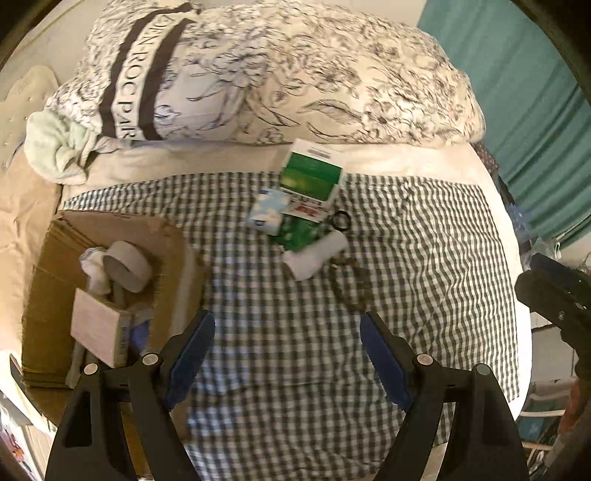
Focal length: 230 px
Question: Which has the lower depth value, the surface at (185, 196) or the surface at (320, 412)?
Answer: Pretty sure it's the surface at (320, 412).

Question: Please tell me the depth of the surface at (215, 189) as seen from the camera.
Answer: 380 millimetres from the camera.

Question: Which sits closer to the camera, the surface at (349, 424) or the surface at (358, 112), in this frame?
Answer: The surface at (349, 424).

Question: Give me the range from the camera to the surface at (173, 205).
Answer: That's 358 millimetres.

